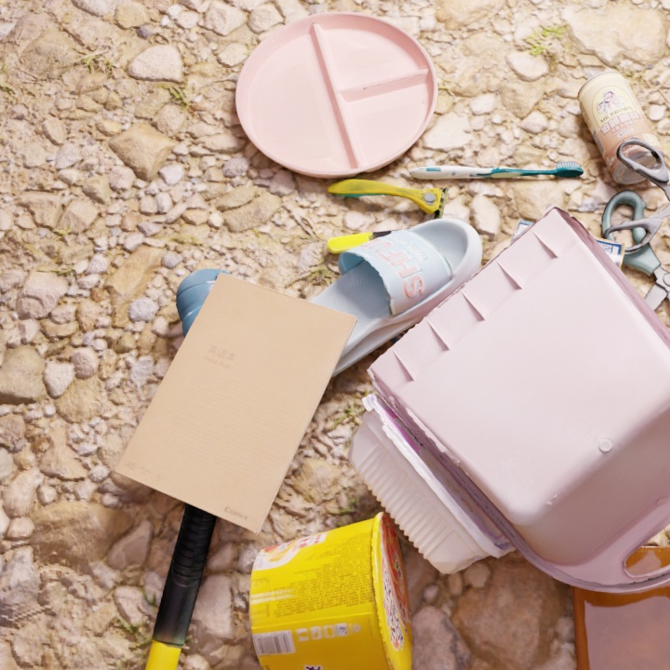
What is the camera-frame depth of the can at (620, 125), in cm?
92.9
